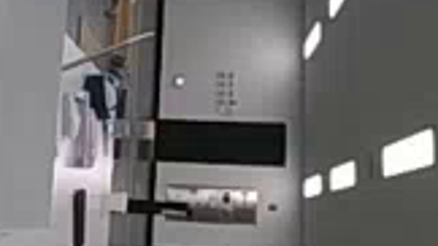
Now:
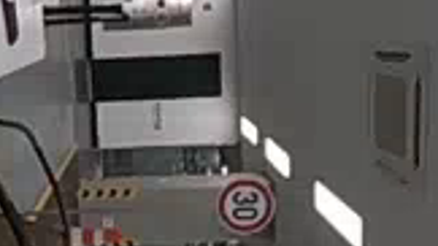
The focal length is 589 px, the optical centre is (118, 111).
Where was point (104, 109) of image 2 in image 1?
out of view
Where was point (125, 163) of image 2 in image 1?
out of view
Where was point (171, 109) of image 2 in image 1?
out of view
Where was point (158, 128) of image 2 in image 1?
out of view
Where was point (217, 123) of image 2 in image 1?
out of view
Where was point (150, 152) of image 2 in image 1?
out of view
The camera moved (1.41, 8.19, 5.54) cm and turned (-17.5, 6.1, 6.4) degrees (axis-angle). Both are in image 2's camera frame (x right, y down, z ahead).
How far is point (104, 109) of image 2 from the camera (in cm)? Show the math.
Same point in image 1: out of view, so can't triangulate
Estimated depth: about 845.1 cm
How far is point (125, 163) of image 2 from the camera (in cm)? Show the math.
Same point in image 1: out of view, so can't triangulate
Estimated depth: about 851.3 cm
